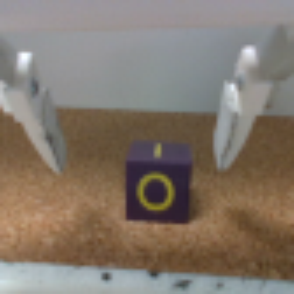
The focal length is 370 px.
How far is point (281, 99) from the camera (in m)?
0.430
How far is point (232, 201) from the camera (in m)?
0.228
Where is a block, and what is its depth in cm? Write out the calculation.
Position in the image: (155, 187)
Endpoints: (127, 182), (187, 182)
Apparent size = 187 − 127 = 60 px
True size ≈ 3.2 cm
Depth = focal length × true size ÷ apparent size = 370 × 3.2 ÷ 60 = 19.7 cm
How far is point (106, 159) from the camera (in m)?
0.293
